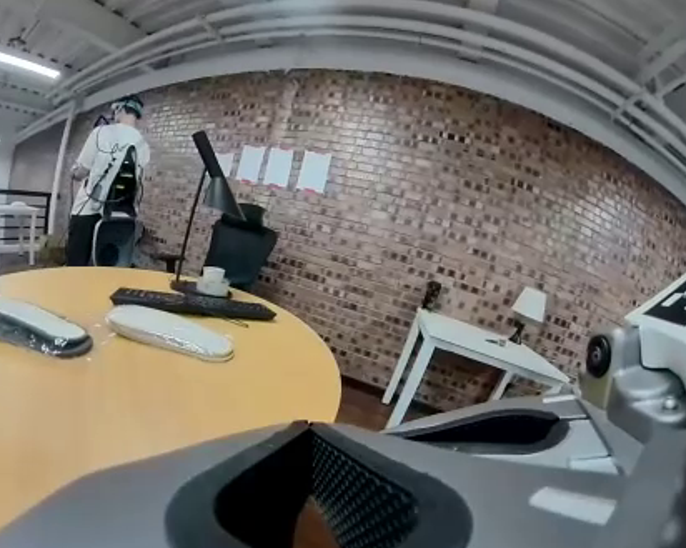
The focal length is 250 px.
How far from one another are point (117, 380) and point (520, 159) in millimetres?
2251

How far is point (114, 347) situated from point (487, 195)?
2000 millimetres

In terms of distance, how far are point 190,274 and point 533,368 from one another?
2583 mm

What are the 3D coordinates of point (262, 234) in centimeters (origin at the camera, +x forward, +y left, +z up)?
(155.2, 51.1, 26.4)

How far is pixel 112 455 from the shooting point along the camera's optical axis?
15.2cm

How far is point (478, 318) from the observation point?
5.440 ft

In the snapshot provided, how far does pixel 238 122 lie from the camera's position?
1905mm

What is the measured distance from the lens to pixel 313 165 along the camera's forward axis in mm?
1810

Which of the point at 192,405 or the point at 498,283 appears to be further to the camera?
the point at 498,283

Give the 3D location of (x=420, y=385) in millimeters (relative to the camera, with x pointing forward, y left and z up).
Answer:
(1751, -596, -818)

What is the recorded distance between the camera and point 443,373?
1.72m

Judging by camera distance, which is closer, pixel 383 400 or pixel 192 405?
pixel 192 405

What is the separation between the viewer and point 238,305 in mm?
685

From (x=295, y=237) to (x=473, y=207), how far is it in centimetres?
127.0

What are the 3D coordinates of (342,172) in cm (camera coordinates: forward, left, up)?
(177.6, -0.5, 73.3)

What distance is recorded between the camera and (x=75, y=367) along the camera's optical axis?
0.23 m

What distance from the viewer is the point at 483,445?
110mm

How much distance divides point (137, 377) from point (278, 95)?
7.420 ft

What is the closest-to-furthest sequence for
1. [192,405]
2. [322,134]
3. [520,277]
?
[192,405]
[520,277]
[322,134]

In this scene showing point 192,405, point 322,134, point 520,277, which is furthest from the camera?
point 322,134

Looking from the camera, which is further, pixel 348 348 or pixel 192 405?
pixel 348 348

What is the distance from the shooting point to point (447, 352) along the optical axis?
1711 mm

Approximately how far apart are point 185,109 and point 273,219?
1602 millimetres
